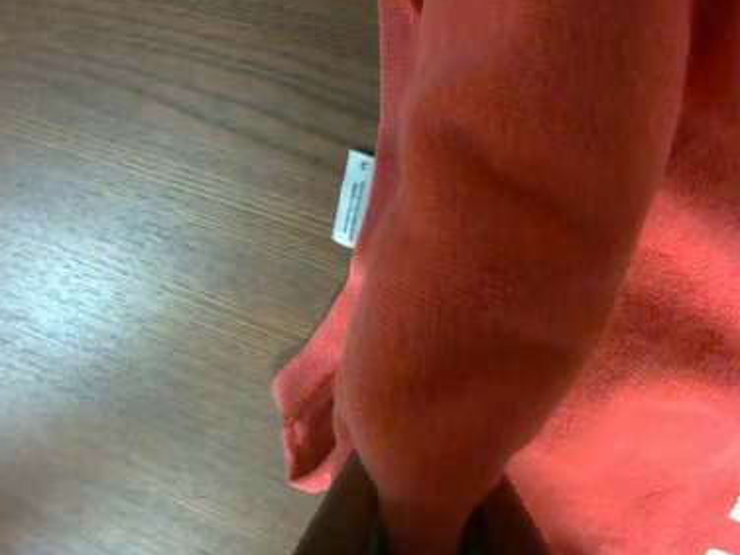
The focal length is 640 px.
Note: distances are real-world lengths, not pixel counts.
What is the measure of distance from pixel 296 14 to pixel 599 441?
0.17 metres

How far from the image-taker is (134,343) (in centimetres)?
28.3

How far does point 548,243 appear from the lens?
3.30 inches

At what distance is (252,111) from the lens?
0.23 metres

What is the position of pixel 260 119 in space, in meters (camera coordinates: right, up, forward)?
(-0.038, 0.057, 0.229)

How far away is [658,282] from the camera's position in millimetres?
151

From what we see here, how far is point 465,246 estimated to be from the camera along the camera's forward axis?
0.08 metres

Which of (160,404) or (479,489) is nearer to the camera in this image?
(479,489)

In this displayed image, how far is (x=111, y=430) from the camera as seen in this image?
0.997ft

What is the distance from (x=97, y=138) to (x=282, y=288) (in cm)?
9.5

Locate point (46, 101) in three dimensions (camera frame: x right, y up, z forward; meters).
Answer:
(-0.128, 0.071, 0.261)

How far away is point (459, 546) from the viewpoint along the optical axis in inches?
2.94

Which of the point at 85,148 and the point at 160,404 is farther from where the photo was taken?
the point at 160,404

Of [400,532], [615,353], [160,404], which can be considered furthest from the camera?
[160,404]

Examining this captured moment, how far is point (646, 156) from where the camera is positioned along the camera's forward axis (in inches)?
3.49

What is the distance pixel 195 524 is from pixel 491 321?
0.26m

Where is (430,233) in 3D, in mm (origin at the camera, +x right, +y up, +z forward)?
(8, 6, 84)

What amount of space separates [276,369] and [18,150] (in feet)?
0.46

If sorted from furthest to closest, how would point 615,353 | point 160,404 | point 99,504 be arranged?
point 99,504 → point 160,404 → point 615,353

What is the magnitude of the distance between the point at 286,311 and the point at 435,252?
173 millimetres

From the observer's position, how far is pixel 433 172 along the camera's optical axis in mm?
87

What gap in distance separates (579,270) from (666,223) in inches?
2.79

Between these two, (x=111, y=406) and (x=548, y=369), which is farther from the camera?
(x=111, y=406)
